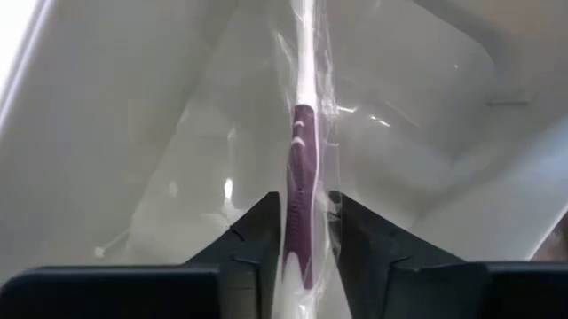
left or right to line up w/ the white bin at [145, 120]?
left
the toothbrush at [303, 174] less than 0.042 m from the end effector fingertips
yes
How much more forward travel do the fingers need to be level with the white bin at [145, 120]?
0.008 m
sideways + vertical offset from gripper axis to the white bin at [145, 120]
left 0.061 m, up 0.031 m
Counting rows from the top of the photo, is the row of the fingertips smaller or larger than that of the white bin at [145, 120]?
larger
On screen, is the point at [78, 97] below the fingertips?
no
